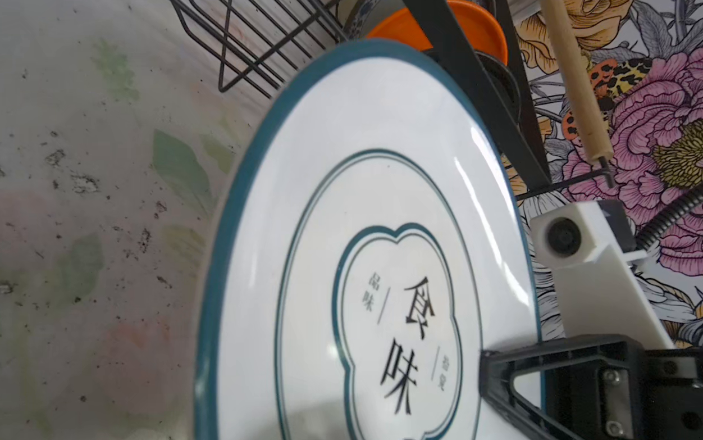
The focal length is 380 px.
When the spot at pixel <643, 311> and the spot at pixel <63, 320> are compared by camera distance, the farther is the spot at pixel <643, 311>.
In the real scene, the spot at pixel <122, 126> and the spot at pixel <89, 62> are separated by 3.4 cm, point to point.
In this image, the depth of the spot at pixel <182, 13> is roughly 26.4 cm.
